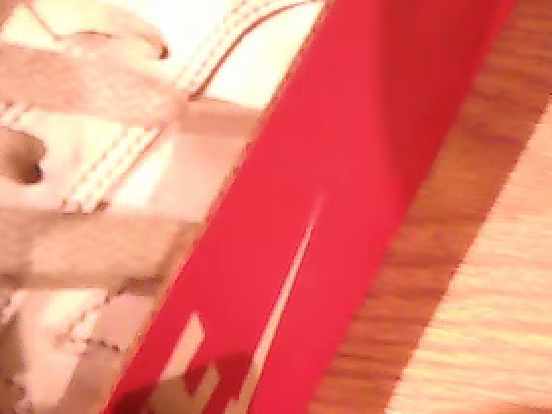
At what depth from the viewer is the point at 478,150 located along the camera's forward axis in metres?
0.20

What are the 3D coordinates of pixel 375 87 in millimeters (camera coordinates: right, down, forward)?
(15, -19, 145)

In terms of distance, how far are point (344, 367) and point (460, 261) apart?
0.106 feet

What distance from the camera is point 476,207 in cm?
19.1

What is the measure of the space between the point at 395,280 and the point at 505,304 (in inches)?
0.86

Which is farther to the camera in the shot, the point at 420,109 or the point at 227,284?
the point at 420,109

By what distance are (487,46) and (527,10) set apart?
0.01 meters

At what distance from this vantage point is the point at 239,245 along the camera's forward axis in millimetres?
119

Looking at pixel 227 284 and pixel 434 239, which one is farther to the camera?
pixel 434 239

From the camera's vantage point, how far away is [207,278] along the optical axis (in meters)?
0.11

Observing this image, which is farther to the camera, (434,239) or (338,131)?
(434,239)

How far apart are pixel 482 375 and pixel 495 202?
1.43 inches

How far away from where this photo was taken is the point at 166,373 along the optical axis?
4.41 inches

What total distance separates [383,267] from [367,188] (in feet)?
0.11

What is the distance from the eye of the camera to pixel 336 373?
0.18m

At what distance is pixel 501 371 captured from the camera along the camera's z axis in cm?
17.8

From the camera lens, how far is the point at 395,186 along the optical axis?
178 millimetres

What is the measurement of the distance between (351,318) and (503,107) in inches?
2.18

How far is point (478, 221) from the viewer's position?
0.19 metres

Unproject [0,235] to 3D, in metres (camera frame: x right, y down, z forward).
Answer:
(-0.038, 0.004, 0.121)

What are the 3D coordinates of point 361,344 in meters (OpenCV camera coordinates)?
(0.018, 0.028, 0.186)
